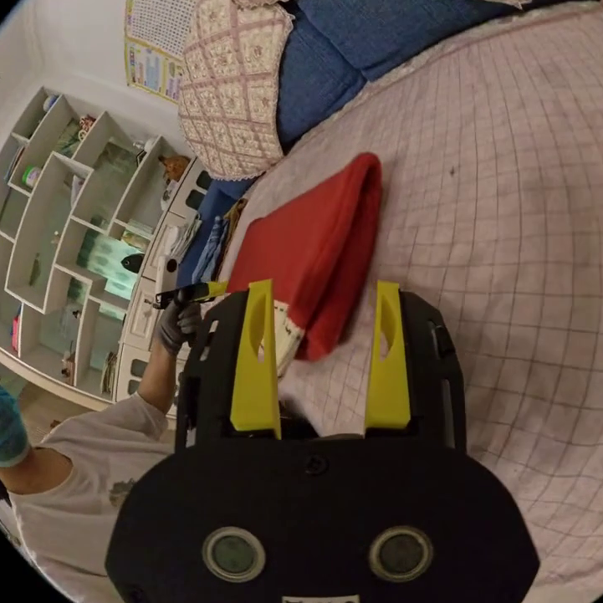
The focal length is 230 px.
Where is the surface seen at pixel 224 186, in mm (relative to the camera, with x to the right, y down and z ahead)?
(-488, -685, 1296)

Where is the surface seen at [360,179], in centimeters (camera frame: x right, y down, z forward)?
(6.4, -13.8, 23.5)

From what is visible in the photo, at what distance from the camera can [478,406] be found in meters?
0.12

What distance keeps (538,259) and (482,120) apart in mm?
176

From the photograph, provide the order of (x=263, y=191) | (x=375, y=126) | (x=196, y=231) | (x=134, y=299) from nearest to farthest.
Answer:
(x=375, y=126), (x=263, y=191), (x=196, y=231), (x=134, y=299)

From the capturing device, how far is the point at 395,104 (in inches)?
11.69

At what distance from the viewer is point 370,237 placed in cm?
24.3

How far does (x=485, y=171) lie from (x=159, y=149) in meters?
2.42

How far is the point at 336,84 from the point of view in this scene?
0.46 meters

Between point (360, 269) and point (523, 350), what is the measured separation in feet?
0.56

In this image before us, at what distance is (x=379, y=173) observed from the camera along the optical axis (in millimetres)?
248

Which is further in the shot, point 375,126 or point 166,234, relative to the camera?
point 166,234

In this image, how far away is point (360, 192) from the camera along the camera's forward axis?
0.25 metres

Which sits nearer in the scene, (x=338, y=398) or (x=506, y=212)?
(x=506, y=212)

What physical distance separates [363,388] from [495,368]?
12.3 centimetres

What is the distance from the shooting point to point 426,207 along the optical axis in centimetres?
20.2

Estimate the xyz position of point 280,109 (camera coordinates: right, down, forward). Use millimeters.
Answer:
(-85, -592, 580)

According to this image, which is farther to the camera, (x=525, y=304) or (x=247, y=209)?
(x=247, y=209)

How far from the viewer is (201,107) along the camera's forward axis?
774mm

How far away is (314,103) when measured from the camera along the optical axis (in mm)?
523

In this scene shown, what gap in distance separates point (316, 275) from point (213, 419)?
0.18 metres

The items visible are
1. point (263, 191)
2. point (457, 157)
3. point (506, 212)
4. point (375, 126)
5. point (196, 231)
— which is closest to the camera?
point (506, 212)

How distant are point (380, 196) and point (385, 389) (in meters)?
0.25
